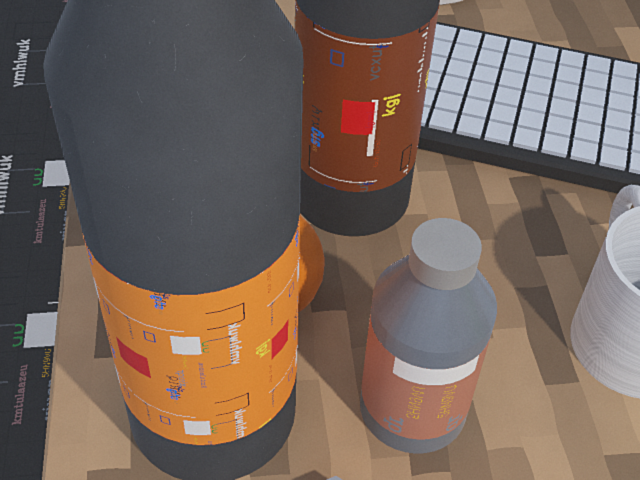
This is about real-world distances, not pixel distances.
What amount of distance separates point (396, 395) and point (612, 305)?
12.4 centimetres

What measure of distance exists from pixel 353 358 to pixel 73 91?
268mm

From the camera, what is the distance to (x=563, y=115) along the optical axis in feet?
2.065

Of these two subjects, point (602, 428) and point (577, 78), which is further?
point (577, 78)

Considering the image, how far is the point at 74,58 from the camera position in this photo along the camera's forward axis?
11.39 inches

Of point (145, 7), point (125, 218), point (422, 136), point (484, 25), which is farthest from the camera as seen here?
point (484, 25)

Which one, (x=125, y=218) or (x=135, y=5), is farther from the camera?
(x=125, y=218)

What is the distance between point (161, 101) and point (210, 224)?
5.3 cm

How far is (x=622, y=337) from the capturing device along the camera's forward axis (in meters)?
0.477

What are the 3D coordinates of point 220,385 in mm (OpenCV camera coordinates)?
(-43, 62, 397)

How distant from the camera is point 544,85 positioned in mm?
650

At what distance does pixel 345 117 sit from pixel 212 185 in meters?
0.208

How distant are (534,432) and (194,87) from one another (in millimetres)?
295

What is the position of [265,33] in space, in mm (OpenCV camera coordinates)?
(-17, -66, 295)

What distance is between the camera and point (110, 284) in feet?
1.177

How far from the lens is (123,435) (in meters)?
0.479

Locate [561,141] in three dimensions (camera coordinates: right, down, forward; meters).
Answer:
(0.160, -0.065, 0.612)

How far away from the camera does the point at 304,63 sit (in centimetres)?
49.5

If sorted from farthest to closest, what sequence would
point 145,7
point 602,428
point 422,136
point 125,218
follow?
point 422,136, point 602,428, point 125,218, point 145,7

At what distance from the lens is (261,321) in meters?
0.378

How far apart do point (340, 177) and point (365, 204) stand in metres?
0.027

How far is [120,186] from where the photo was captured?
30.6 centimetres

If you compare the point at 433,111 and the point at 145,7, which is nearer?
the point at 145,7
